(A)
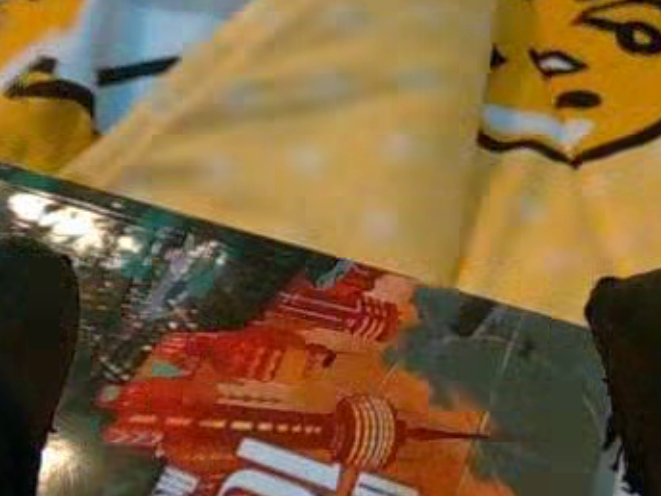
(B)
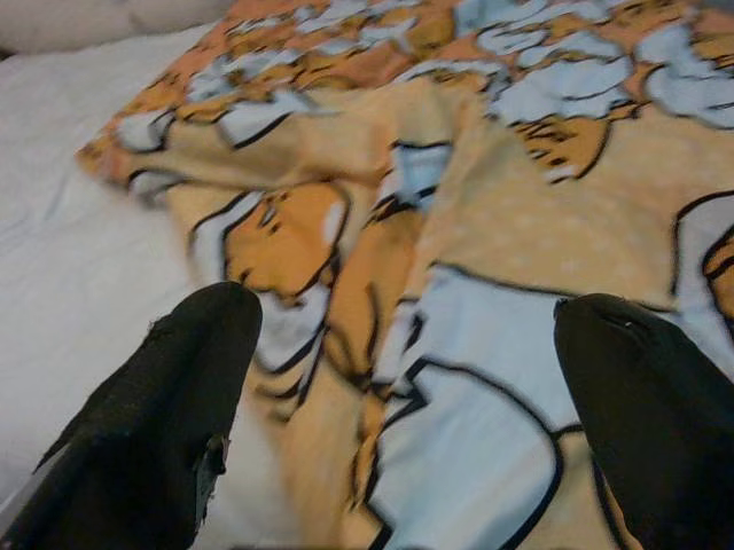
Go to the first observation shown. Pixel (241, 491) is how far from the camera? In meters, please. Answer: 0.172 metres.
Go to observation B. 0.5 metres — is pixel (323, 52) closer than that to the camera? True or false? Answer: False.
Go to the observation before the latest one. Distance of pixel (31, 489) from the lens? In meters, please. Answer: 0.081 metres.
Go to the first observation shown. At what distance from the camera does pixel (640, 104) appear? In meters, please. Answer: 0.268 metres.
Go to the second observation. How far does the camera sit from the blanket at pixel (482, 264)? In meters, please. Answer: 0.301 metres.
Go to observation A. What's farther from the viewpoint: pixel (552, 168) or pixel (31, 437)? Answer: Pixel (552, 168).
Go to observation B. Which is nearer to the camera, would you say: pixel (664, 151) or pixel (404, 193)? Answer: Pixel (404, 193).
